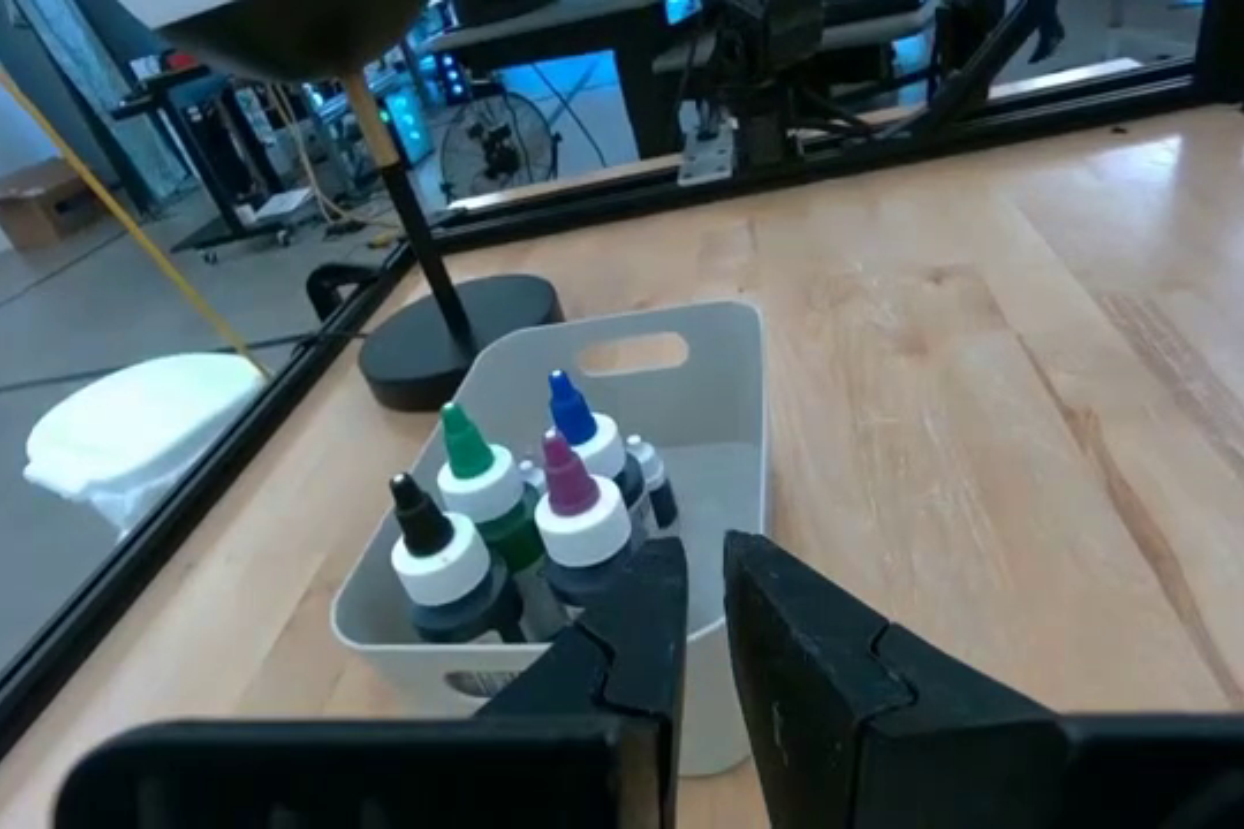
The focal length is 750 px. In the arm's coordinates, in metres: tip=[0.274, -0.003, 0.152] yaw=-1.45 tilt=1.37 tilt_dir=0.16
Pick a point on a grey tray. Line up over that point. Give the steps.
Grey tray: pixel (669, 369)
Spot straight below the gripper: below the image
Error right in the image ≈ -0.012 m
Error up in the image ≈ 0.249 m
Image right, in the arm's axes = (cos(yaw), sin(yaw)) = (cos(-1.45), sin(-1.45)) = (0.121, -0.993)
Image up, in the arm's axes = (-sin(yaw), cos(yaw)) = (0.993, 0.121)
Move = error right × image right + error up × image up = -0.012 × (0.121, -0.993) + 0.249 × (0.993, 0.121) = (0.246, 0.042) m
Goal = tip + move = (0.274, -0.003) + (0.246, 0.042) = (0.520, 0.039) m
Distance to move = √(0.246² + 0.042²) = 0.250 m
Lined up to begin with (within 0.02 m)? 0.250 ≥ 0.02, so no
